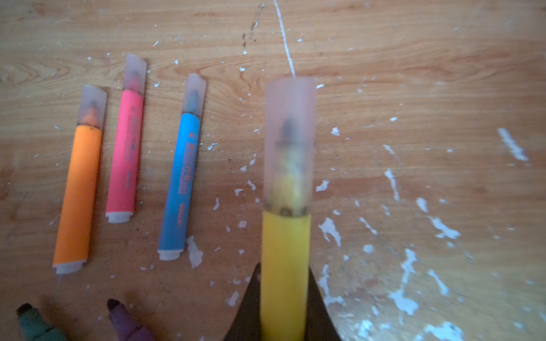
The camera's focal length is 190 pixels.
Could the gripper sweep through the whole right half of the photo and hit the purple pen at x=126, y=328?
no

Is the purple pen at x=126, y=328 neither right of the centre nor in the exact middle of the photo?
yes

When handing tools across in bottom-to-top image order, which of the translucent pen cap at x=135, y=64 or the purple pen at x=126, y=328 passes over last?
the translucent pen cap

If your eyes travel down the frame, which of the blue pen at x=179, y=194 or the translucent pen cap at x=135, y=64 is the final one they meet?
the blue pen

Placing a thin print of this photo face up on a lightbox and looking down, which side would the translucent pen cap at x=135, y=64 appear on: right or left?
left

